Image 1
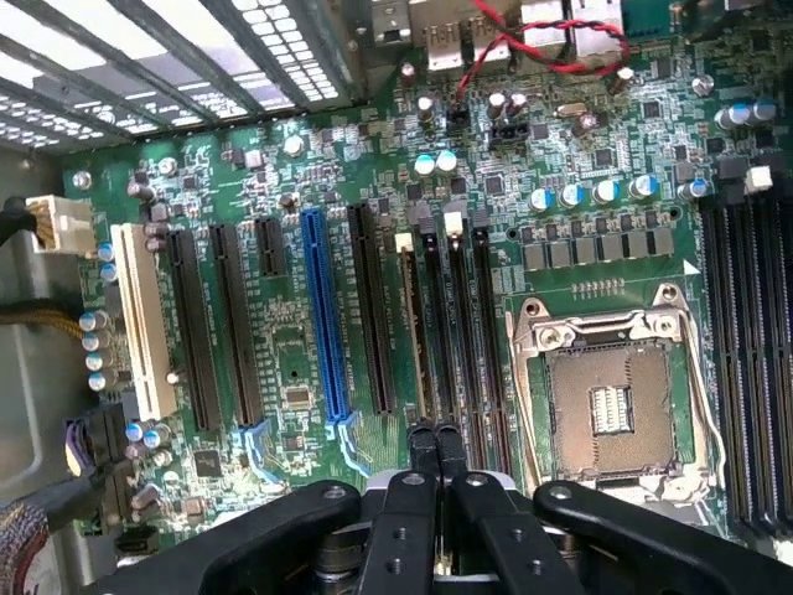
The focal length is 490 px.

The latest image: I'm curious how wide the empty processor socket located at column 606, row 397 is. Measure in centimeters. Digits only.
4.7

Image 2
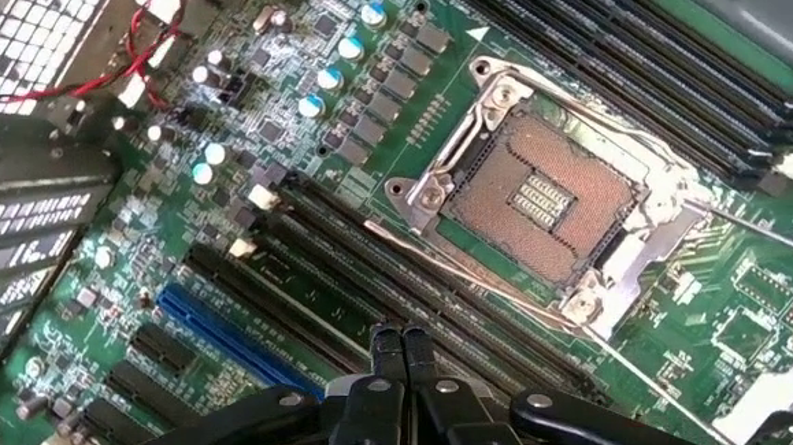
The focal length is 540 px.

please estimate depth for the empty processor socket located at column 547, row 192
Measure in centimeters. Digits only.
20.3

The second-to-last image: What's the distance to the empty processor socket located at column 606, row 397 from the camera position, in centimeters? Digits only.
20.6

